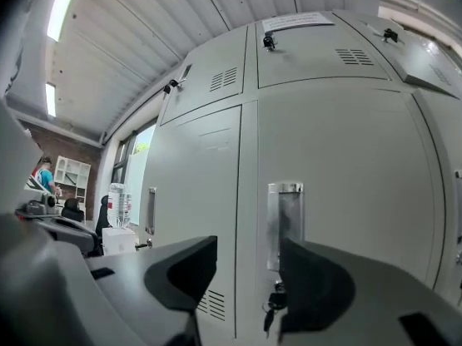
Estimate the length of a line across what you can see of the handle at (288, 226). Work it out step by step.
True size ≈ 4.3 cm
Edge pixels: (267, 226), (303, 226)
Apparent size = 303 - 267 = 36 px
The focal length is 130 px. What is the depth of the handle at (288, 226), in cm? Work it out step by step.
Depth = focal length · true size / apparent size = 130 · 4.3 / 36 = 15.5 cm
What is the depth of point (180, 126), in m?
0.266
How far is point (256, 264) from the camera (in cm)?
14.2
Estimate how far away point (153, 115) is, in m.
1.844
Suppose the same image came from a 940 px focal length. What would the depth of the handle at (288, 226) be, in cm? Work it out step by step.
Depth = focal length · true size / apparent size = 940 · 4.3 / 36 = 112.3 cm
